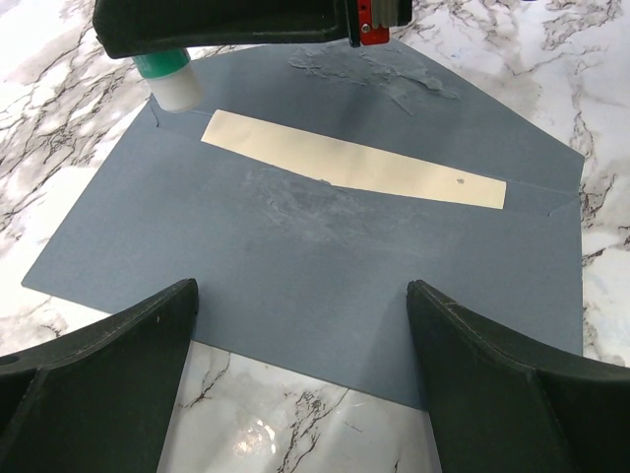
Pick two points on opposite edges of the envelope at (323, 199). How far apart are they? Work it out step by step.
True size ≈ 22.0 cm
Edge pixels: (123, 137), (580, 280)
Apparent size = √((580 - 123)² + (280 - 137)²) = 479 px
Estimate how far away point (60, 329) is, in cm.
14.8
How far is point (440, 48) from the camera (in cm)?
22.6
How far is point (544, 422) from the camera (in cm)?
6.0
